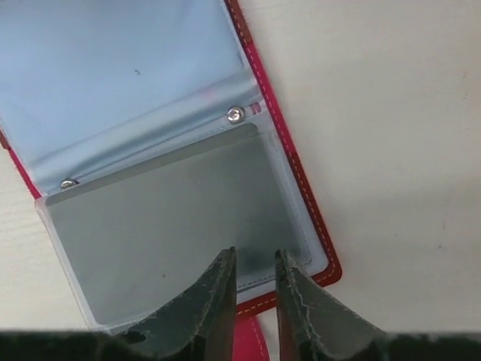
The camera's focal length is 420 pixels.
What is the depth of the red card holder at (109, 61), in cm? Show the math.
Real size ≈ 10.1 cm
Edge pixels: (26, 180), (269, 83)
Apparent size = √((269 − 26)² + (180 − 83)²) = 262 px
Distance = focal length × real size / apparent size = 420 × 10.1 / 262 = 16.2 cm
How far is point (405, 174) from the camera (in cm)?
17.1
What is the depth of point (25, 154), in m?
0.160
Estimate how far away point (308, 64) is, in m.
0.161
